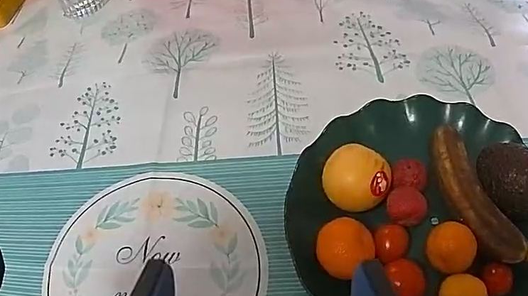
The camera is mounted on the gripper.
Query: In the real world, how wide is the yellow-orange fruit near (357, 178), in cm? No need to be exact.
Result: That'd be about 5 centimeters.
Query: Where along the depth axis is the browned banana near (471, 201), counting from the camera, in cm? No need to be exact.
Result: Looks like 31 centimeters.
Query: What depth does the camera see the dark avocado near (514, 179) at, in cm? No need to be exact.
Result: Estimated at 30 centimeters.
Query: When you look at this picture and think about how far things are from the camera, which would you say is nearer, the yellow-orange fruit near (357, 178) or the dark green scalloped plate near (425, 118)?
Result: That's the yellow-orange fruit.
